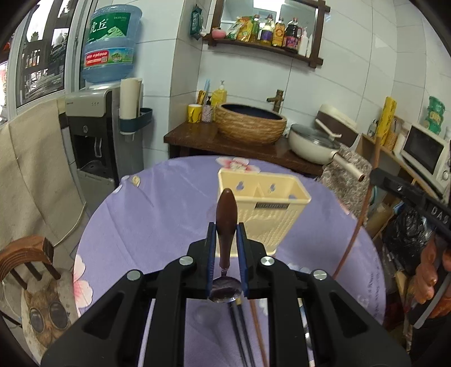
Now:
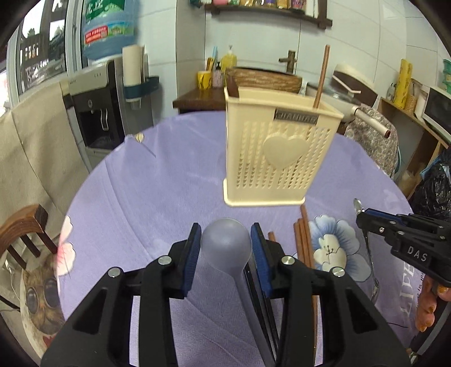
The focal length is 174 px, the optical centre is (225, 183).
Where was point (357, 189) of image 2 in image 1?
[323, 238]
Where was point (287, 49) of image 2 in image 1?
[276, 89]
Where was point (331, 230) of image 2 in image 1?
hidden
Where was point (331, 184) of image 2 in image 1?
[300, 235]
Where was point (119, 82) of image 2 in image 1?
[115, 113]
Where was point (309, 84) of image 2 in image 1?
[292, 127]
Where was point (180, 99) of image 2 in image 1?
[171, 135]
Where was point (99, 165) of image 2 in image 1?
[100, 206]
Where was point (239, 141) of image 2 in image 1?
hidden
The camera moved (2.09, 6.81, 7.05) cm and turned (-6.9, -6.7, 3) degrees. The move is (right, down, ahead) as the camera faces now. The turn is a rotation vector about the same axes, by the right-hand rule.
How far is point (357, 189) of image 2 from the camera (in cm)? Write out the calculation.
In image 1: (323, 238)
Lens distortion: too large to triangulate
Depth ≈ 27.9 cm
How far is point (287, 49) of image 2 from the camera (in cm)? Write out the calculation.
In image 1: (276, 89)
Lens distortion: too large to triangulate
Depth ≈ 77.4 cm
